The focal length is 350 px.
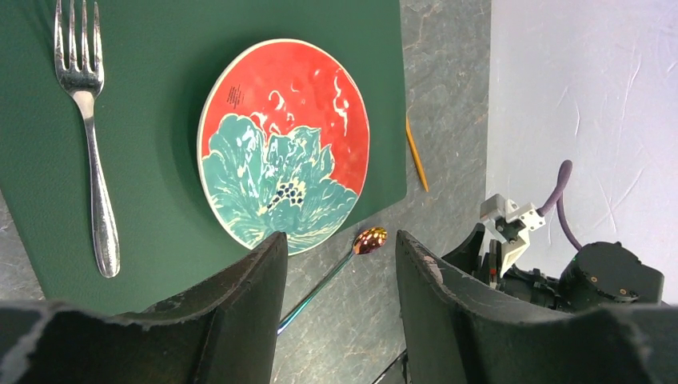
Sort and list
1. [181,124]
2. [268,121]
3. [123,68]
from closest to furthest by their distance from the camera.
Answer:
[123,68]
[181,124]
[268,121]

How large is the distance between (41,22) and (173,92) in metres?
0.09

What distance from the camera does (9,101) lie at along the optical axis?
214 mm

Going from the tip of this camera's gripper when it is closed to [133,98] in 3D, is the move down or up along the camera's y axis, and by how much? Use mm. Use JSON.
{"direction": "up", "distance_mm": 91}

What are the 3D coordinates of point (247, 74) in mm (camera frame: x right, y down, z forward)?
(-87, -105, 307)

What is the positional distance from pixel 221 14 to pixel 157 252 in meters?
0.21

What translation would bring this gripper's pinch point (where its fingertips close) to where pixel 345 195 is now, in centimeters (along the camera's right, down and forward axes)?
(0.3, -1.5, 27.3)

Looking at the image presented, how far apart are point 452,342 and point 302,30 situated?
1.194ft

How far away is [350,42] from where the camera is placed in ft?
1.37

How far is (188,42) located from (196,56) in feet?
0.04

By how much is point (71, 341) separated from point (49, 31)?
276mm

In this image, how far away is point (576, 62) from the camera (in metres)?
0.65

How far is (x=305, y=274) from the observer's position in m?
0.42

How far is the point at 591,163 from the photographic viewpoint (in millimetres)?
687

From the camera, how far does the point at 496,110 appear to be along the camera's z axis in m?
0.77

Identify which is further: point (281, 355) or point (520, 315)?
point (281, 355)

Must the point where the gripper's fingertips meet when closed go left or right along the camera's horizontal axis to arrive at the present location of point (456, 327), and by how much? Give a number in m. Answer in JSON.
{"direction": "right", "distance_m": 0.024}

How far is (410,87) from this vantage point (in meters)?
0.53

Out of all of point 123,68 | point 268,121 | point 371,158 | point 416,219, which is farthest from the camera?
point 416,219

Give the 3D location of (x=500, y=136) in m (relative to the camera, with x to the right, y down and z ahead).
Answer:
(0.356, -0.129, 0.786)

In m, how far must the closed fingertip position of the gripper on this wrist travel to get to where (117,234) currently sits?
0.21

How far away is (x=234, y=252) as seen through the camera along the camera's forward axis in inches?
13.72

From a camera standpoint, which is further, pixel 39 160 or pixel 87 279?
pixel 87 279

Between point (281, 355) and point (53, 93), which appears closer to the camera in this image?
point (53, 93)

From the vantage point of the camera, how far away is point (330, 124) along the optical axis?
1.292 feet

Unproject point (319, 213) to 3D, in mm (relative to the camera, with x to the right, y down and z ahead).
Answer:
(-29, 23, 402)

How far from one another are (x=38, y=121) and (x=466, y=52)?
0.64 metres
